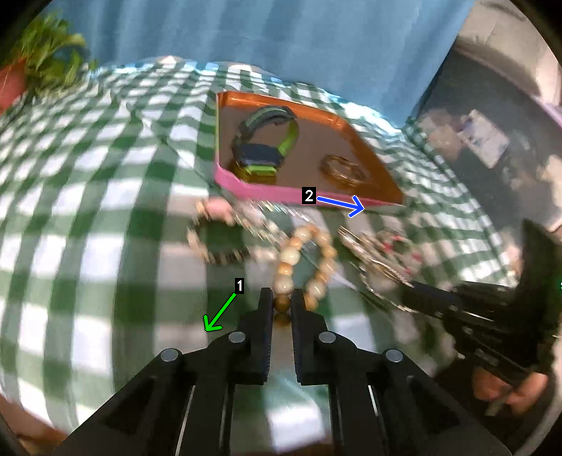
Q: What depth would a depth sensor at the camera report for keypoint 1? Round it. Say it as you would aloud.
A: eleven centimetres
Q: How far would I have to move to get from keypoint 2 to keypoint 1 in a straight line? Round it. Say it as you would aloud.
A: twenty centimetres
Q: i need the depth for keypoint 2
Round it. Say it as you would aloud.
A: twenty-three centimetres
